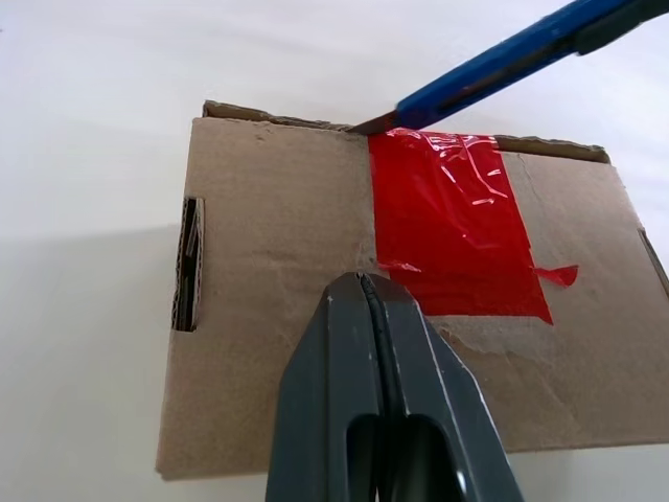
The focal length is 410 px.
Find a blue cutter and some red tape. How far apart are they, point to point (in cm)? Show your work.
Blue cutter: pixel (491, 63), depth ≈ 10.9 cm
Red tape: pixel (455, 224), depth ≈ 11.6 cm
Offset in the image plane ≈ 4.3 cm
Depth offset = 11.6 − 10.9 = 0.7 cm
Total distance = √(offset in the image plane² + depth offset²) = √(4.3² + 0.7²) = 4.4 cm
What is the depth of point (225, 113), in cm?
12.2
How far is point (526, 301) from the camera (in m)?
0.109
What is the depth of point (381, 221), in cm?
11.4
